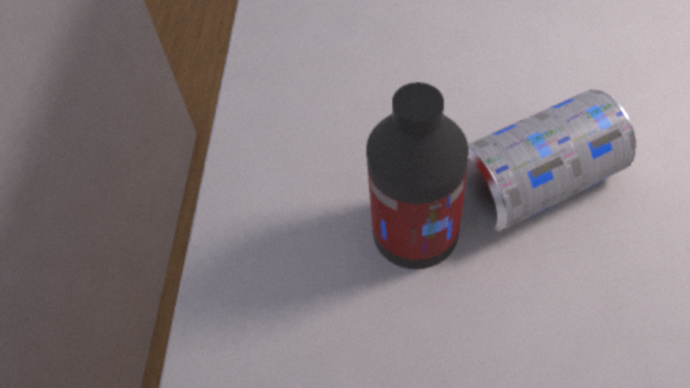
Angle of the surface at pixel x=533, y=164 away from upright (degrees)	62
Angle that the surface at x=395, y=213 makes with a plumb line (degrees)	0
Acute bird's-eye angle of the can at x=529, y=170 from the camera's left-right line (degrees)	26
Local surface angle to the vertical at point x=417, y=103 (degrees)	90
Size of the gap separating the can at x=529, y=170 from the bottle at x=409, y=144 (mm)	11
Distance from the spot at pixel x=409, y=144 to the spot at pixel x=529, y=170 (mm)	108
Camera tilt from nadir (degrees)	34
